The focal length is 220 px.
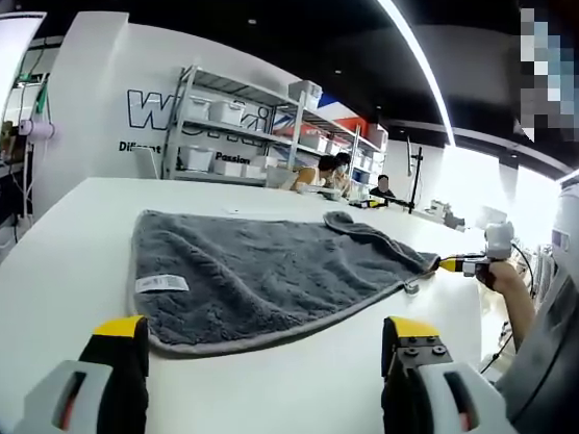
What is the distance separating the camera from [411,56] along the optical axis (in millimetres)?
2187

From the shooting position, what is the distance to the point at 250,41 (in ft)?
7.469

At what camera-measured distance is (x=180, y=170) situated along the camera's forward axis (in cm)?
204.5

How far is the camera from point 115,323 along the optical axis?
74mm

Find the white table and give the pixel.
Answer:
(42, 281)

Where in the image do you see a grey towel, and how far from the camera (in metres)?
(258,271), 0.253 metres

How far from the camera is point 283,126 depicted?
3211mm

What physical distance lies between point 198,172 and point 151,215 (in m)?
1.977

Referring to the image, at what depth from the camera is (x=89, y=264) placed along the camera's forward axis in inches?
6.56

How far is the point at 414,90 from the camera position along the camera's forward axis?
123.12 inches

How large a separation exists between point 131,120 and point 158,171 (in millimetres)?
721

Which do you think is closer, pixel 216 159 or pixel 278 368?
pixel 278 368

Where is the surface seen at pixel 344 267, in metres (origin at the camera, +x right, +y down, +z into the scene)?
(0.079, 0.073, 0.304)

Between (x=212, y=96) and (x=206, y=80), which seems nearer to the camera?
(x=206, y=80)

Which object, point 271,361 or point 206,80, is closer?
point 271,361

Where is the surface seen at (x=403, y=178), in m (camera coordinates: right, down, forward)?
(3.069, -1.030, 5.280)

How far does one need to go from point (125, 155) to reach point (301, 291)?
8.536 feet

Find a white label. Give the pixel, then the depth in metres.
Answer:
(159, 284), 0.174 metres

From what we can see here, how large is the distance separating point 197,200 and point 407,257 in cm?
57.8

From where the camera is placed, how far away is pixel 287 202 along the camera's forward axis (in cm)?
90.4
